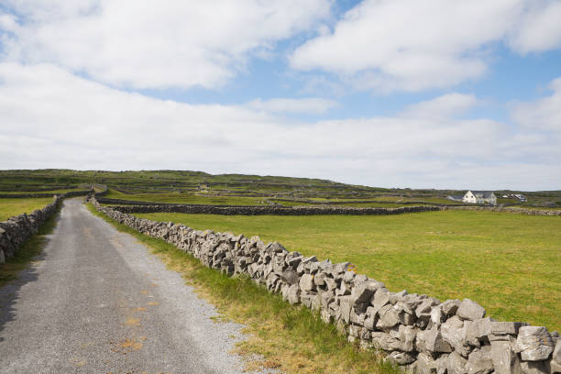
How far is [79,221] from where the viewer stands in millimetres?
37812

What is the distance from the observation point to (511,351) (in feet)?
16.3

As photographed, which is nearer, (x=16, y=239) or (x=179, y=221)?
(x=16, y=239)

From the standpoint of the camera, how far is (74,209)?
55.4 m

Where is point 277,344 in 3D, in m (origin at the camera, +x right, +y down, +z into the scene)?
(-0.08, 3.88, 7.86)

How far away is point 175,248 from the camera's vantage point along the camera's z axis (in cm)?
1994

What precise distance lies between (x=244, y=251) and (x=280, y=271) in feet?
9.65

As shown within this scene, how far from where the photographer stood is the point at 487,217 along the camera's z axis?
157 ft

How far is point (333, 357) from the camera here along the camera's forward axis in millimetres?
7215

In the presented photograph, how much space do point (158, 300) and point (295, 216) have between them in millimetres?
41555

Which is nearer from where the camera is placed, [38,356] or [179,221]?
[38,356]

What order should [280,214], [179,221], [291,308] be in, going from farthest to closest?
1. [280,214]
2. [179,221]
3. [291,308]

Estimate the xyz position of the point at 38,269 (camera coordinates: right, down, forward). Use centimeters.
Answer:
(-1136, 389, 1491)

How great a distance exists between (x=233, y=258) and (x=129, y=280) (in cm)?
435

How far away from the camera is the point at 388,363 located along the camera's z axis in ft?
21.9

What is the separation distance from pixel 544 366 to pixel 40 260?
20.7 m

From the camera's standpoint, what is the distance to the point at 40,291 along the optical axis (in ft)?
38.0

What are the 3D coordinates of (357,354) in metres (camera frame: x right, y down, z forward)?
(1.73, 3.78, 7.18)

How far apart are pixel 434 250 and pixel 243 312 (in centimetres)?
1480

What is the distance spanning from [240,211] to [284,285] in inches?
1713

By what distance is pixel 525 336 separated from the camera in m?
4.86

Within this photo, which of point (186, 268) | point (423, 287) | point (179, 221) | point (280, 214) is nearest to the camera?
point (423, 287)

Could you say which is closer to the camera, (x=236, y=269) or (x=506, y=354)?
(x=506, y=354)
